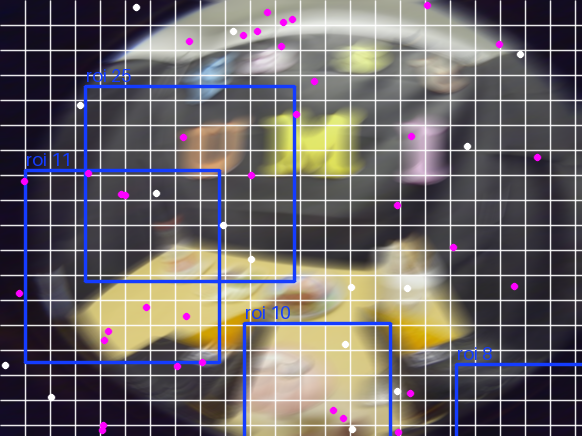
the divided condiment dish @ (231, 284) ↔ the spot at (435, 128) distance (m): 1.037
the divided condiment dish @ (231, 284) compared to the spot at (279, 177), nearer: divided condiment dish @ (231, 284)
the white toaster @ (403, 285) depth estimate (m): 0.330
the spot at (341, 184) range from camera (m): 0.750
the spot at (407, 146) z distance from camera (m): 0.643
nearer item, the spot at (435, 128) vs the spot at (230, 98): spot at (435, 128)
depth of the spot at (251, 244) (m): 0.875
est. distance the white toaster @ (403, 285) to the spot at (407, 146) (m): 0.637
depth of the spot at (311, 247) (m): 0.816
